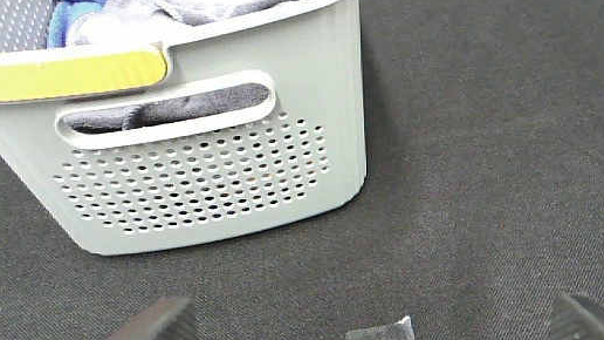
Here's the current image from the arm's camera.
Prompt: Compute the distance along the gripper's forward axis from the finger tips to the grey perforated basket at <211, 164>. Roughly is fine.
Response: ~25 cm

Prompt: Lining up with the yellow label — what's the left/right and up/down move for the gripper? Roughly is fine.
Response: left: 14 cm, up: 2 cm

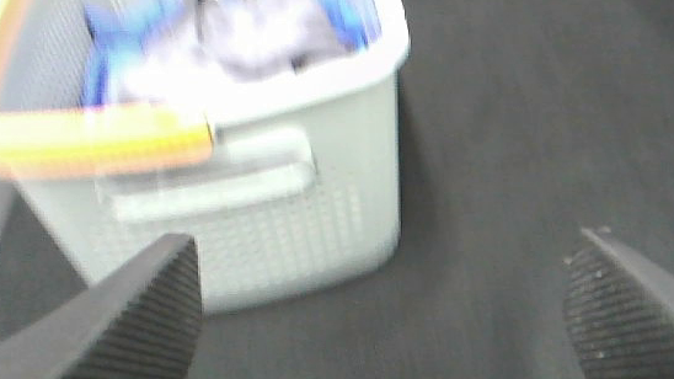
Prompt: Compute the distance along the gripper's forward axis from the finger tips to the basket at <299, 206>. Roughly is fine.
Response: ~24 cm

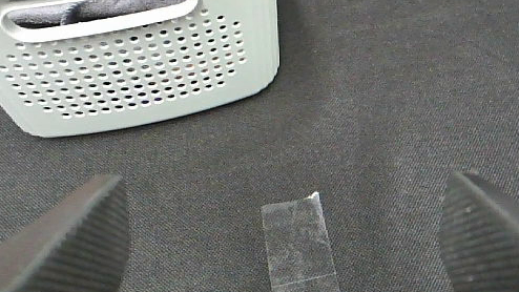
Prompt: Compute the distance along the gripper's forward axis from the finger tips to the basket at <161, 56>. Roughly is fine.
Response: ~26 cm

